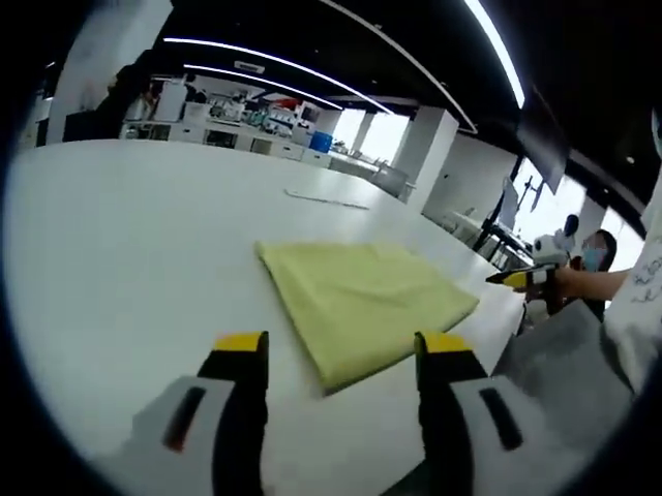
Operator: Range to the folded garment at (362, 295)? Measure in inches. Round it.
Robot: The depth is 11 in.
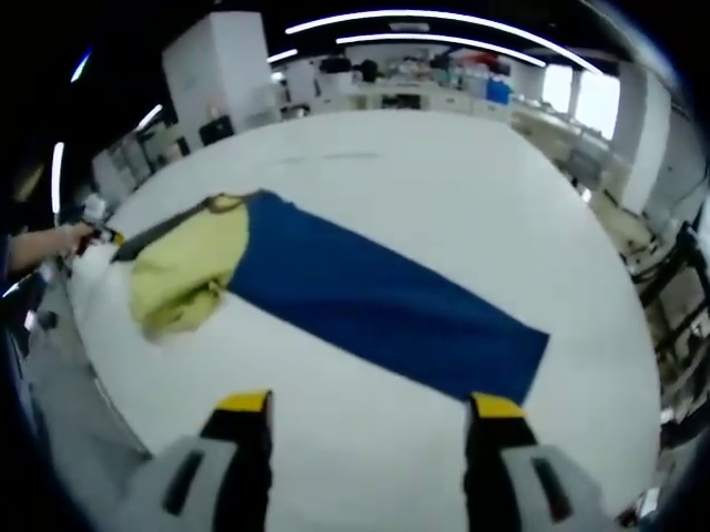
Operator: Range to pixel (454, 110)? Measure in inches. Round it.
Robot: The depth is 63 in.
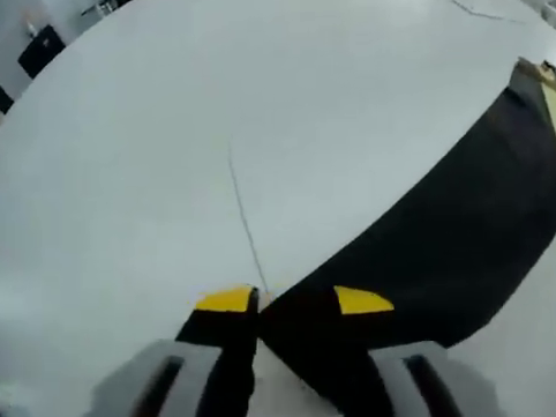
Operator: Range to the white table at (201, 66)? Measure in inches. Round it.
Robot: The depth is 9 in.
